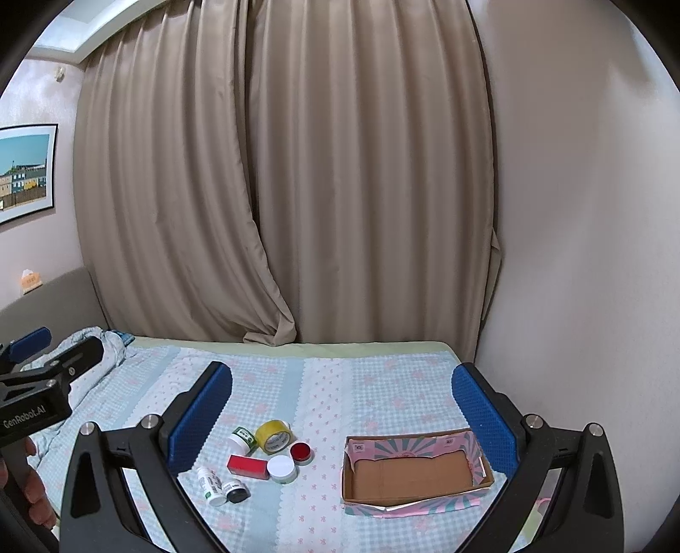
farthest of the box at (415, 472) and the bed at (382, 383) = the bed
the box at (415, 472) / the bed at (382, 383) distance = 352 millimetres
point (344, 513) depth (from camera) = 417 millimetres
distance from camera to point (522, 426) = 62 millimetres
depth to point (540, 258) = 605 millimetres
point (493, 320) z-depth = 913 millimetres
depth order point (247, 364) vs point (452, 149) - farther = point (247, 364)
